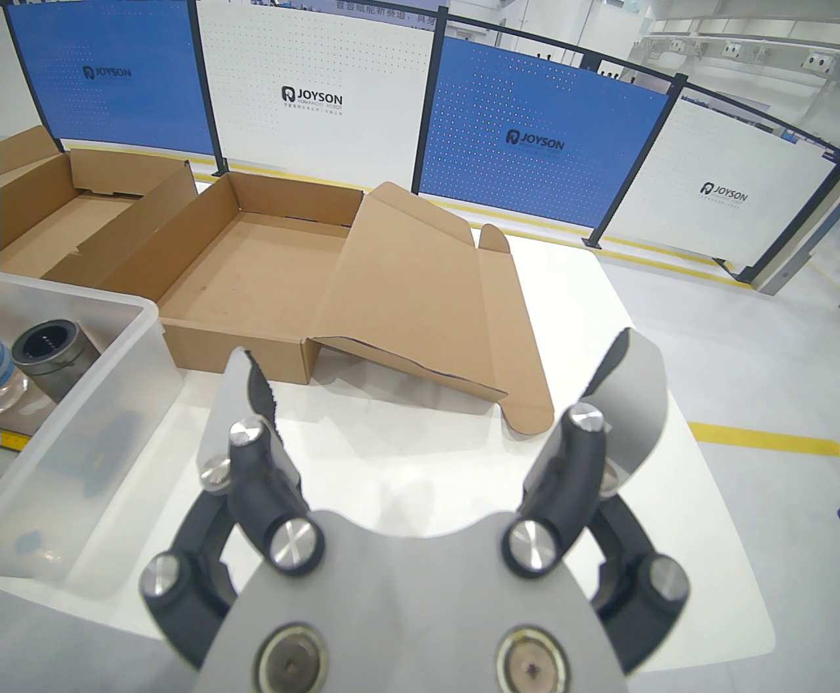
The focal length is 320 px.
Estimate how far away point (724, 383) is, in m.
1.54
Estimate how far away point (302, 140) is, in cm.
216.4
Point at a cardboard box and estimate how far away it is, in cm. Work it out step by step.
Pixel: (260, 266)
Opposite edges: (140, 246), (529, 322)
Apparent size = sqrt((529 - 140)^2 + (322 - 246)^2) = 396 px
Real size: about 47.7 cm
Depth = focal length * real size / apparent size = 320 * 47.7 / 396 = 38.5 cm
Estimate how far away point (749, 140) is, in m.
1.81
